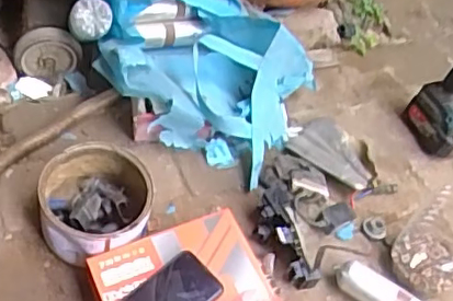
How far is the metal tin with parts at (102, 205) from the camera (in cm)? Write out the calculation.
Edges: (80, 144), (80, 267)
Real size ≈ 17.4 cm
Size in pixels = 267 − 144 = 123 px
Focal length ≈ 630 px
Depth = focal length × real size ÷ size in pixels = 630 × 17.4 ÷ 123 = 89.1 cm
